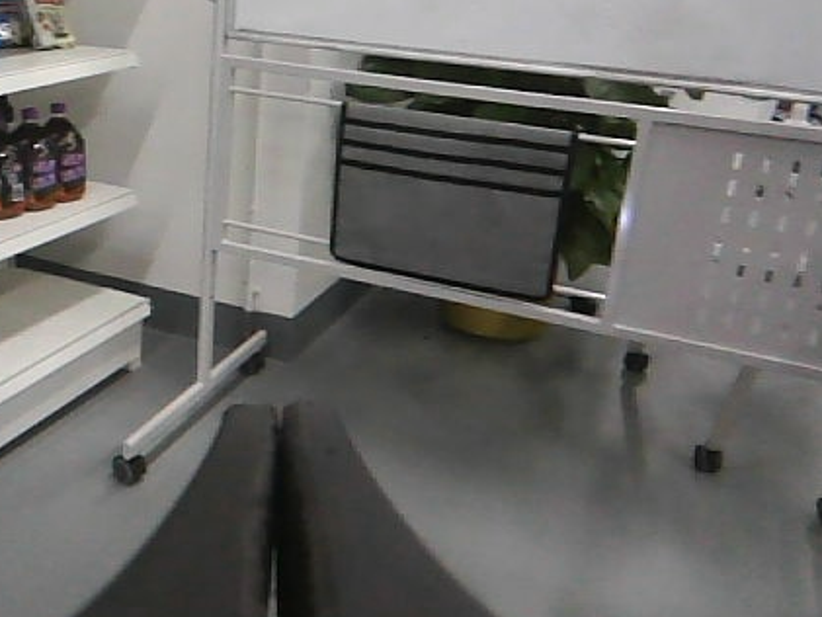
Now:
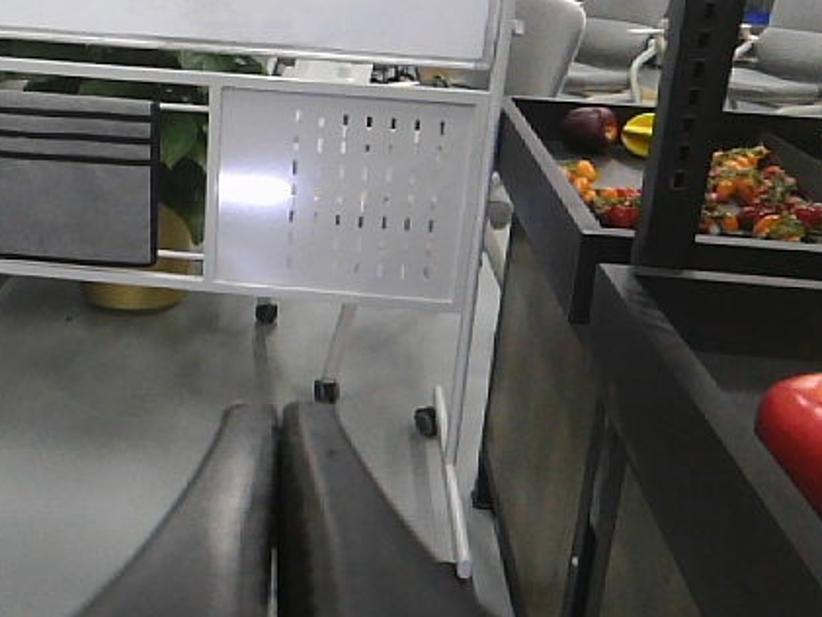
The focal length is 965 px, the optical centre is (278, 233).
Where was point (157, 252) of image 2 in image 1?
[552, 287]
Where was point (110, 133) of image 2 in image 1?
[522, 162]
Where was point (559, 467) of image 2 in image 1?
out of view
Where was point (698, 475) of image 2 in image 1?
out of view
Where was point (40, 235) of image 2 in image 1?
[436, 255]
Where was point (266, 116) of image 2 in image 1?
[698, 156]
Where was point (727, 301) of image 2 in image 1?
out of view
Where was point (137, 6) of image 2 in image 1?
[570, 35]
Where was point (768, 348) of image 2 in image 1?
out of view
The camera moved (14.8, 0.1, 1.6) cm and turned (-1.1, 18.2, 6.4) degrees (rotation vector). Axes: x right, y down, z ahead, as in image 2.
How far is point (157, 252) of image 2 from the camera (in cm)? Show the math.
Same point in image 1: (552, 287)
Lens distortion: small
Corrected for the turn = (552, 287) rotated by (1.1, -18.2, -6.4) degrees = (242, 254)
Parallax in x = 242 − 157 = 85 px
Pixels from centre = 242 − 278 = -36 px
Depth = (focal length × move right − pixels from centre × move ahead) / parallax = (965 × 14.8 − (-36) × 1.6) / 85 = (14282 − (-57.6)) / 85 = 14339.6 / 85 = 168.7 cm
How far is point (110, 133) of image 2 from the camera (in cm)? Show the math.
Same point in image 1: (522, 162)
Lens distortion: small
Corrected for the turn = (522, 162) rotated by (1.1, -18.2, -6.4) degrees = (201, 136)
Parallax in x = 201 − 110 = 91 px
Pixels from centre = 201 − 278 = -77 px
Depth = (focal length × move right − pixels from centre × move ahead) / parallax = (965 × 14.8 − (-77) × 1.6) / 91 = (14282 − (-123.2)) / 91 = 14405.2 / 91 = 158.3 cm
